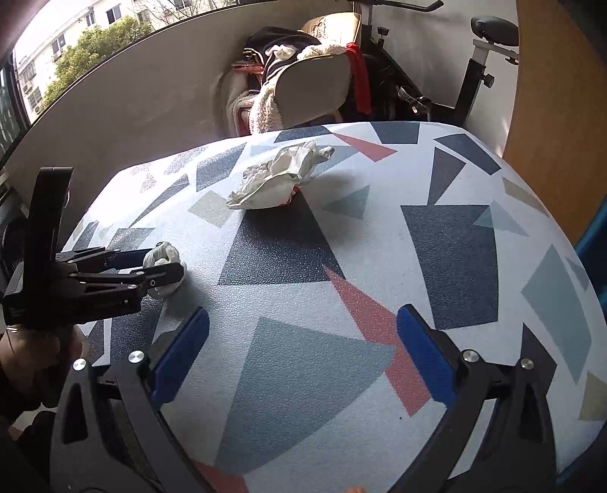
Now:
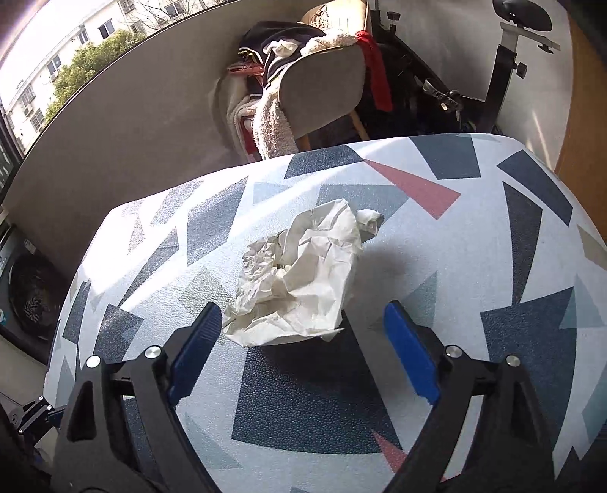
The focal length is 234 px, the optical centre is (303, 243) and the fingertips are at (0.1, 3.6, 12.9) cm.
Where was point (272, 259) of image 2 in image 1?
[263, 172]
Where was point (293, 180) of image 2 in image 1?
[280, 143]
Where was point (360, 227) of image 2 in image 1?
[318, 154]
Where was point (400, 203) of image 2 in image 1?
[351, 154]
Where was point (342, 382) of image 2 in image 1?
[303, 233]
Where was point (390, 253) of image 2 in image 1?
[339, 175]
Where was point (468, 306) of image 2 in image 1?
[391, 201]
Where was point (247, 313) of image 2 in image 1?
[245, 195]
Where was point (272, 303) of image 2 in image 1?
[262, 189]
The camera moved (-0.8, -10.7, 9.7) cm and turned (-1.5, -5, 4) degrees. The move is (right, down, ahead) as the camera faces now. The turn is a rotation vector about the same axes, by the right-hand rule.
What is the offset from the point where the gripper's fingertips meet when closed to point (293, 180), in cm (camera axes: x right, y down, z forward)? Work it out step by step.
In image 1: (280, 143)
Lens distortion: too large to triangulate
Estimated depth: about 29.8 cm
Right of the camera: about -1.4 cm
Down from the camera: about -8.2 cm
From the fingertips = (right, down, depth) - fingertips = (-1.4, -8.2, 29.8) - (0.1, 3.6, 12.9) = (-1.5, -11.8, 16.9) cm
Is that point where the fingertips would close? no
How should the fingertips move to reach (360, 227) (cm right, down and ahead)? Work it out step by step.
In image 1: (318, 154)
Lens distortion: too large to triangulate
Estimated depth: about 16.8 cm
Right of the camera = (x - centre x) * depth / focal length = (360 - 303) * 16.8 / 234 = 4.1 cm
Down from the camera = (y - centre y) * depth / focal length = (227 - 243) * 16.8 / 234 = -1.1 cm
From the fingertips = (right, down, depth) - fingertips = (4.1, -1.1, 16.8) - (0.1, 3.6, 12.9) = (4.0, -4.7, 3.9) cm
Is that point where the fingertips would close? no
